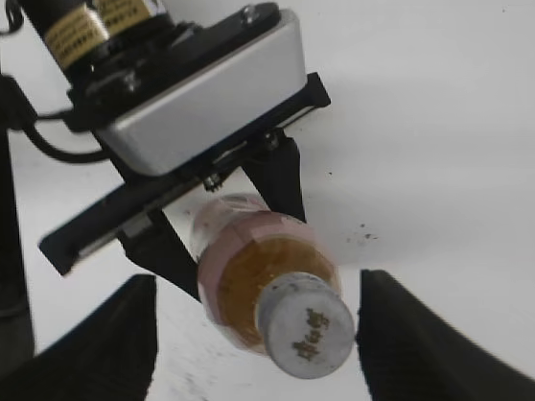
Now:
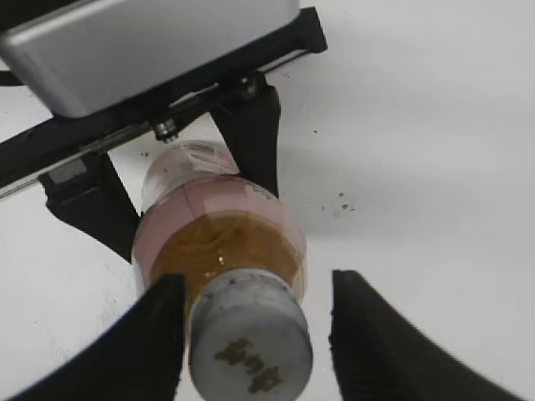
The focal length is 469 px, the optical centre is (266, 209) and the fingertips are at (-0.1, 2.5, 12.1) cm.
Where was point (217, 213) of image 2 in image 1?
[261, 238]
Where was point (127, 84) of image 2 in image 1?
[197, 145]
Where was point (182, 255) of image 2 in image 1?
[239, 274]
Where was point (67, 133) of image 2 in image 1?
[135, 195]
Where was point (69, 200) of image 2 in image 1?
[143, 249]
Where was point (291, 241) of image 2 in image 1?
[324, 253]
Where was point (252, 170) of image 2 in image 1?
[282, 207]
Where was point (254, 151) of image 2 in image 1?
[282, 190]
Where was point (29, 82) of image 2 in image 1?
[125, 155]
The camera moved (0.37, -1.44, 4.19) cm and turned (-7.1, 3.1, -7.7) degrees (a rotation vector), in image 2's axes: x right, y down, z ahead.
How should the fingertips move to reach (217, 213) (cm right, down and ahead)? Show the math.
Match in image 1: (261, 238)
Lens distortion: small
Corrected for the turn = (261, 238) rotated by (7.1, -3.1, 7.7) degrees = (236, 177)
Shift in y = 177 − 213 = -36 px
Pixels from centre = 177 − 209 = -32 px
Depth = (focal length × move down − pixels from centre × move ahead) / shift = (469 × (-1.44) − (-32) × 4.19) / (-36) = (-675.36 − (-134.08)) / (-36) = -541.28 / (-36) = 15.0 cm
Right of the camera = (x − centre x) × depth / focal length = (217 − 266) × 15.0 / 469 = -1.6 cm
Down from the camera = (y − centre y) × depth / focal length = (213 − 209) × 15.0 / 469 = 0.1 cm
Offset = (right, down, depth) − fingertips = (-1.6, 0.1, 15.0) − (-0.1, 2.5, 12.1) = (-1.5, -2.4, 2.9) cm
Between the fingers? no
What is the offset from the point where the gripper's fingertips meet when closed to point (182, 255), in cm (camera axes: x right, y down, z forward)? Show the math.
Match in image 1: (239, 274)
Lens distortion: small
Corrected for the turn = (239, 274) rotated by (7.1, -3.1, 7.7) degrees = (209, 210)
Shift in y = 210 − 255 = -45 px
Pixels from centre = 210 − 209 = 1 px
Depth = (focal length × move down − pixels from centre × move ahead) / shift = (469 × (-1.44) − 1 × 4.19) / (-45) = (-675.36 − 4.19) / (-45) = -679.55 / (-45) = 15.1 cm
Right of the camera = (x − centre x) × depth / focal length = (182 − 266) × 15.1 / 469 = -2.7 cm
Down from the camera = (y − centre y) × depth / focal length = (255 − 209) × 15.1 / 469 = 1.5 cm
Offset = (right, down, depth) − fingertips = (-2.7, 1.5, 15.1) − (-0.1, 2.5, 12.1) = (-2.6, -1.0, 3.0) cm
Between the fingers? no
